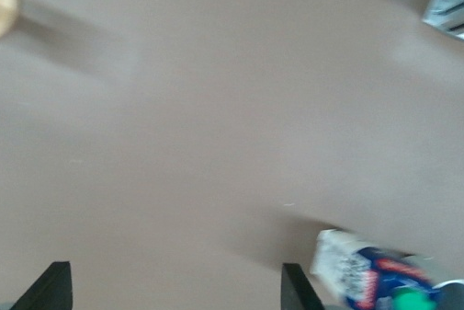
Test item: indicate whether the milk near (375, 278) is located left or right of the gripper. right
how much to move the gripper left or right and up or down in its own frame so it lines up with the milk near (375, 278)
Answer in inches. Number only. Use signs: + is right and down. (8, 4)
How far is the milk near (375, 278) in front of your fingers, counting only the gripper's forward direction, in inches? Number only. 9
